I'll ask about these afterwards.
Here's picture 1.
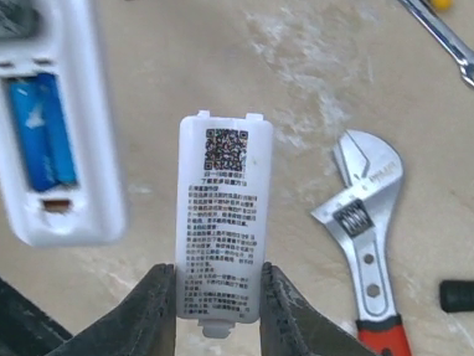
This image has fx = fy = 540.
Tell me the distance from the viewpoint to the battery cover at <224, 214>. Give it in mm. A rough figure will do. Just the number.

139

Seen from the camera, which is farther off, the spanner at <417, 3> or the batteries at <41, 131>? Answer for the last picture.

spanner

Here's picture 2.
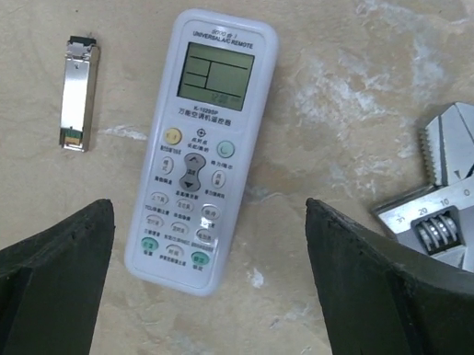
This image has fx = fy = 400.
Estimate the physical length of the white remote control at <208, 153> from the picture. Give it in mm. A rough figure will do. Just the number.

129

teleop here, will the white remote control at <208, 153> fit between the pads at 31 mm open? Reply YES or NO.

NO

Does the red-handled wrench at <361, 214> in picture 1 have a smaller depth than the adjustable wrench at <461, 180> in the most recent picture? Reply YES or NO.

NO

